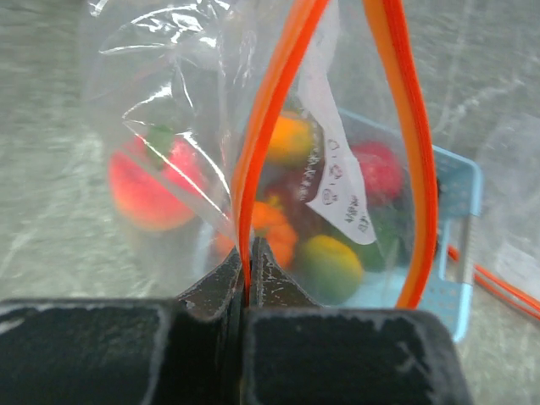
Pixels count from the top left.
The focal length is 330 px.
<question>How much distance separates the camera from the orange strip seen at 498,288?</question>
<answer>Roughly 18.5 in from the viewpoint.</answer>
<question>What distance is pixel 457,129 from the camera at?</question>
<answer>19.8 in, roughly.</answer>
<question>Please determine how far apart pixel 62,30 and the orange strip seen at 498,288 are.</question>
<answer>Just about 25.8 in.</answer>
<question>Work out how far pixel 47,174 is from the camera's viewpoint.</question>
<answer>The depth is 13.6 in.</answer>
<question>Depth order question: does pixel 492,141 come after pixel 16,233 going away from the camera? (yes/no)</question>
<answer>Yes</answer>
